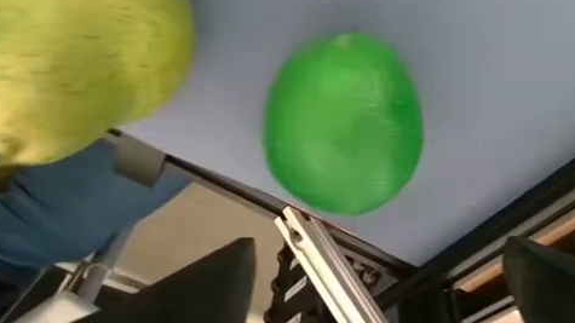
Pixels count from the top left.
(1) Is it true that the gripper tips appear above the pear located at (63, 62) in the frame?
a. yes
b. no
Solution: b
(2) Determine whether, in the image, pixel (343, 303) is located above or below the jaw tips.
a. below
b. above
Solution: a
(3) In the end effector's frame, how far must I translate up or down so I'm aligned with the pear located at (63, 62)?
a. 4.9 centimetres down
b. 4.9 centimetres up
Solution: b
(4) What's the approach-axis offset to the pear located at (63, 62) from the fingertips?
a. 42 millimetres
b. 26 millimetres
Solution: b
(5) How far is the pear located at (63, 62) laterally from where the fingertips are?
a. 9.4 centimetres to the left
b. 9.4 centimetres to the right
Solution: a
